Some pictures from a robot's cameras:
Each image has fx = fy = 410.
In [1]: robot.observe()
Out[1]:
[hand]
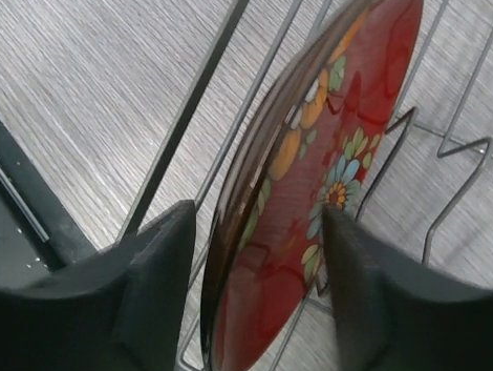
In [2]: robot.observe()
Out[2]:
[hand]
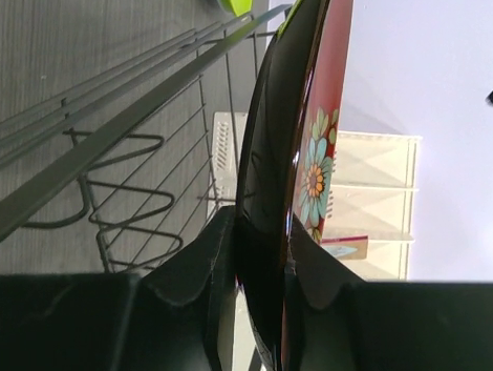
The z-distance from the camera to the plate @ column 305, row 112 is 11 cm.
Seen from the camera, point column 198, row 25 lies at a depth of 44 cm.
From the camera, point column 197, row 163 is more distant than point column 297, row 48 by 37 cm.
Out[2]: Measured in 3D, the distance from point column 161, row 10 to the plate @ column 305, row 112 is 31 cm.
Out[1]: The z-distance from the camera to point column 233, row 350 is 14 cm.
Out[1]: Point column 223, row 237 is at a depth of 11 cm.
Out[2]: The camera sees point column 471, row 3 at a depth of 65 cm.
